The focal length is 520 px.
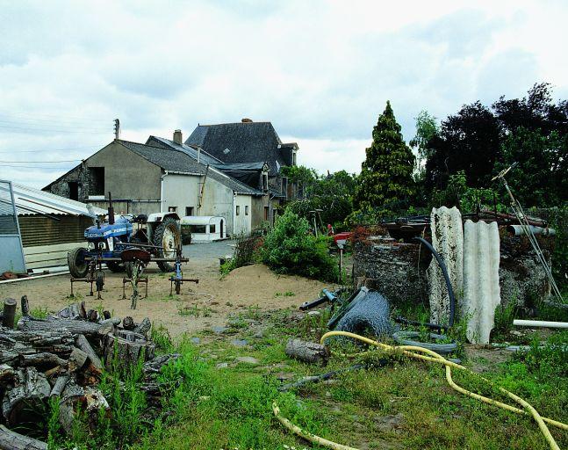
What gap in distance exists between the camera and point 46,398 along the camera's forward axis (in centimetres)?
429

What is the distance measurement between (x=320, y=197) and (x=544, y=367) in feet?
79.1

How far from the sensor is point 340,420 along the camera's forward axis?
467 cm

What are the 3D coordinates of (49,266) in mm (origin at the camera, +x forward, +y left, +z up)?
(16125, 7281, -1295)

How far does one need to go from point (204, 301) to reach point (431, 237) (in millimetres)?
4976

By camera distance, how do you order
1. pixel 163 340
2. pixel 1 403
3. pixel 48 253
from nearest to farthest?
pixel 1 403 → pixel 163 340 → pixel 48 253

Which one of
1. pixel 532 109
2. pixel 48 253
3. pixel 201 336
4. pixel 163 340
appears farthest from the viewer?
pixel 532 109

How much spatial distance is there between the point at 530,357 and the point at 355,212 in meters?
19.8

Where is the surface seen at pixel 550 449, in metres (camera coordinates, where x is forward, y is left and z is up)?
(4.04, -2.07, -1.74)

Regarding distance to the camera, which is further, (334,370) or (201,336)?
(201,336)

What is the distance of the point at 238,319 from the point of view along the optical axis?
30.5ft

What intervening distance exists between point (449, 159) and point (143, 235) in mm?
14859

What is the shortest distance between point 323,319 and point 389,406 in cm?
337

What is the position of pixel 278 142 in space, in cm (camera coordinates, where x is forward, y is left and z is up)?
(4591, 47, 726)

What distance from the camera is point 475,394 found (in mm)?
5152

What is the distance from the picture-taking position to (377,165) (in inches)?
1067

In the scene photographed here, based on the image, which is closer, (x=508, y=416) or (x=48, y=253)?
(x=508, y=416)

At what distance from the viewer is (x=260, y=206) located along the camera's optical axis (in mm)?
37094

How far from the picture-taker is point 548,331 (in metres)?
8.02

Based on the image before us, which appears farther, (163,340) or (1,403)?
(163,340)

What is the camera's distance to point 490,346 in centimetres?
710

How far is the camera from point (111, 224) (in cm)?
1462

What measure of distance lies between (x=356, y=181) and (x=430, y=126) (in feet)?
24.2
